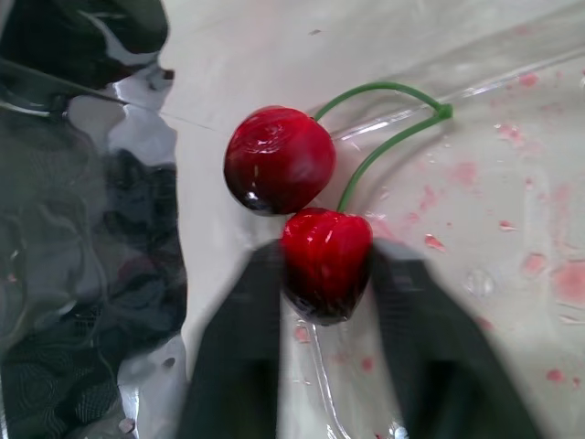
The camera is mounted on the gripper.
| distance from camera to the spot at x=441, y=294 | 7 cm |
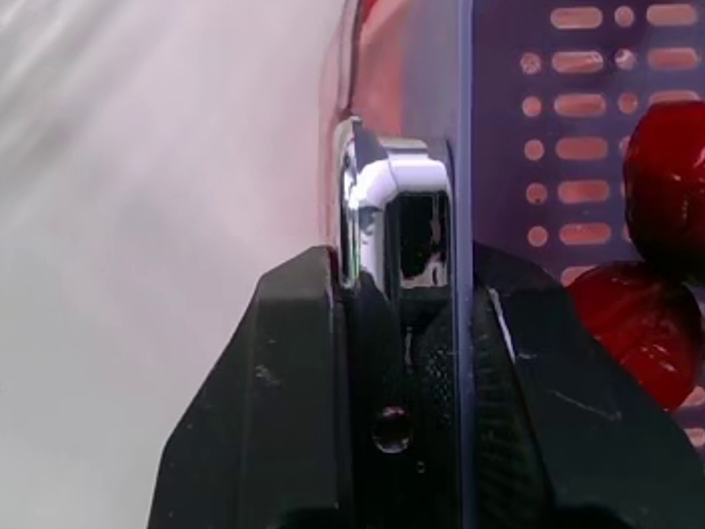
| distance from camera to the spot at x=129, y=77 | 20 cm |
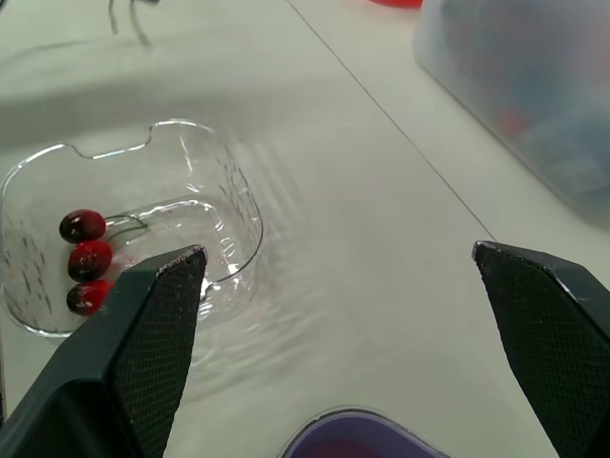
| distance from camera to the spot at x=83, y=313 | 27 cm |
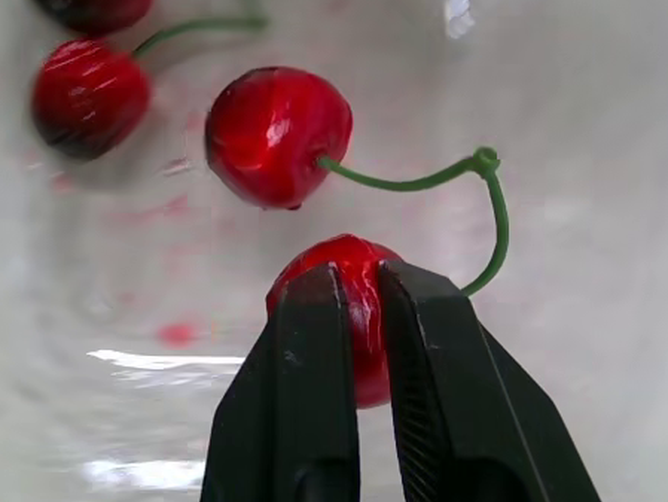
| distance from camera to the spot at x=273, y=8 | 17 cm |
